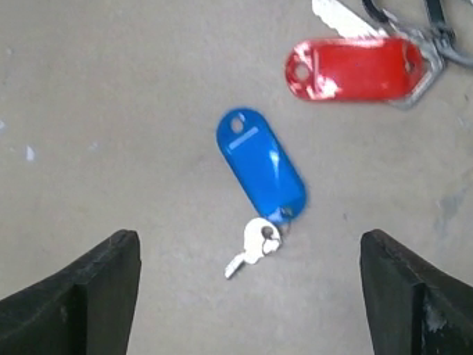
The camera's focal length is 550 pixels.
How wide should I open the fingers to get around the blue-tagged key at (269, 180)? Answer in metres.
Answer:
about 0.021 m
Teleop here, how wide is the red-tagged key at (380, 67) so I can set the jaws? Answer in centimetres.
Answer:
about 2.1 cm
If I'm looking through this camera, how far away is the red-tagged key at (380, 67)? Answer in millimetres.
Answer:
about 186 mm
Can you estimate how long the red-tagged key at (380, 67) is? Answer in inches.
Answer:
about 1.9 in
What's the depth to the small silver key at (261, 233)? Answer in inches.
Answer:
about 8.6 in
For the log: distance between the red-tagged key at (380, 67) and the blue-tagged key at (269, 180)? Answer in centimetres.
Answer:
about 5.8 cm
